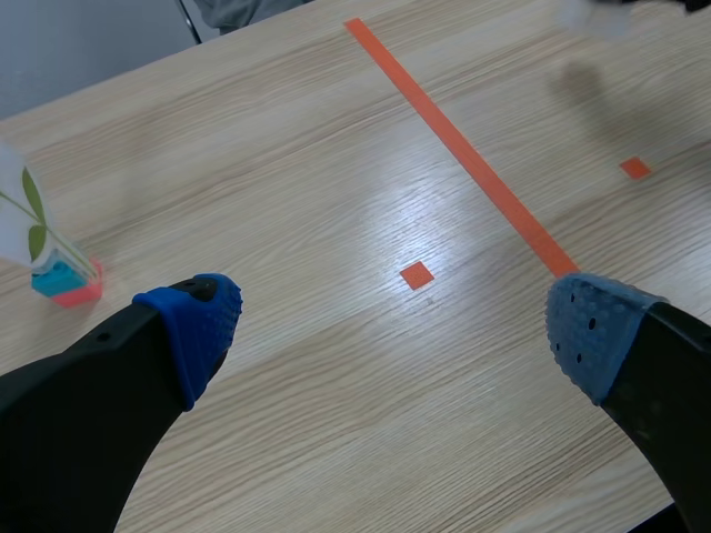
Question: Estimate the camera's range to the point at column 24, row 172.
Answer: About 304 millimeters from the camera.

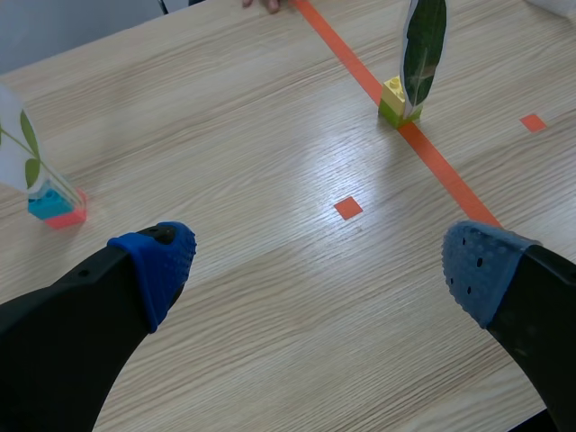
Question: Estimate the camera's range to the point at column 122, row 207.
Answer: About 359 millimeters from the camera.

